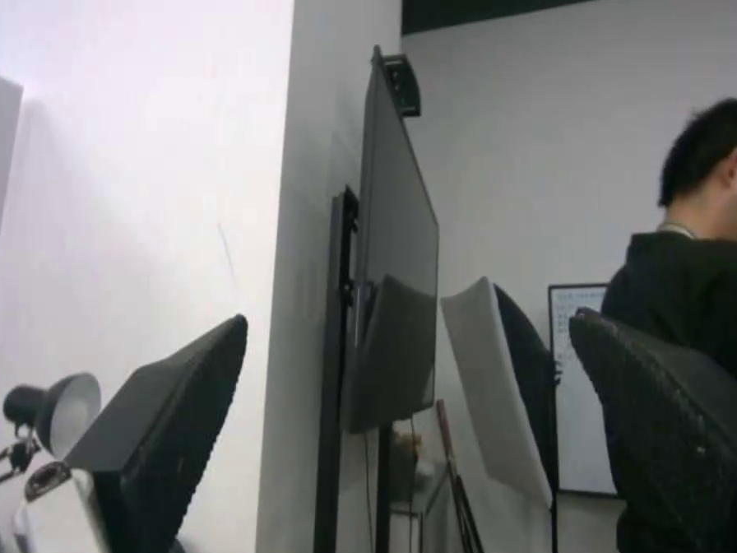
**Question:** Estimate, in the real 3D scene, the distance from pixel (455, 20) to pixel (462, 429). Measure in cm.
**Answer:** 257 cm.

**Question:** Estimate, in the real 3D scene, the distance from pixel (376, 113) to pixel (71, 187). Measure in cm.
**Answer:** 84 cm.

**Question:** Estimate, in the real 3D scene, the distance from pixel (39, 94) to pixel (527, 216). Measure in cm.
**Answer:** 281 cm.

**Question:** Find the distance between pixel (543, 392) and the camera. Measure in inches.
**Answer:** 65 in.

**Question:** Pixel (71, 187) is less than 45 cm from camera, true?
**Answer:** No.

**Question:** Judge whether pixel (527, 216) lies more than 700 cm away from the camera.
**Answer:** No.

